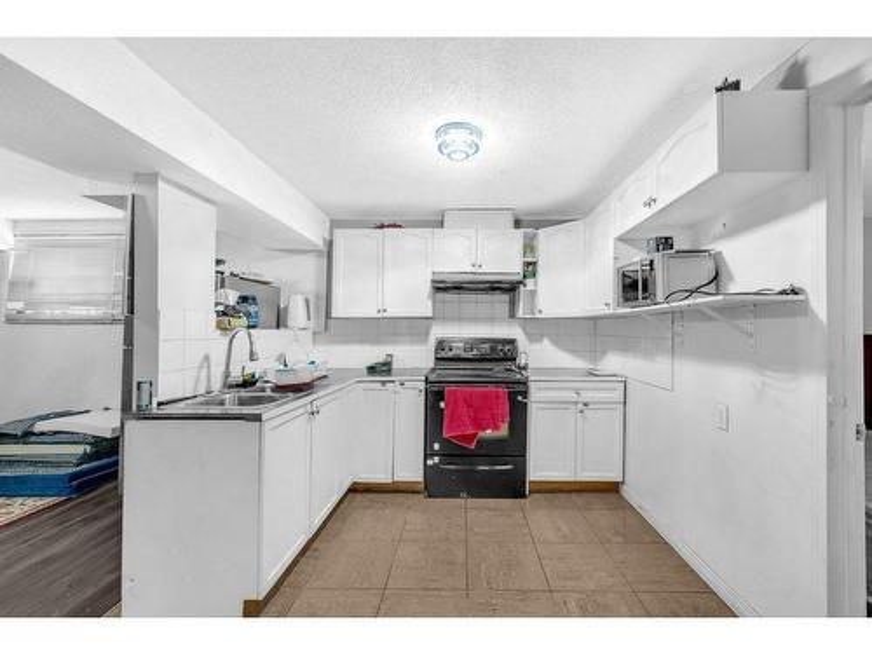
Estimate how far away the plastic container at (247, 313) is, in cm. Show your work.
Edge pixels: (248, 294), (248, 327)
Physical span ≈ 23.6 cm
Span in pixels = 327 - 294 = 33 px
Focal length ≈ 410 px
Depth = focal length * physical span / span in pixels = 410 * 23.6 / 33 = 293.2 cm
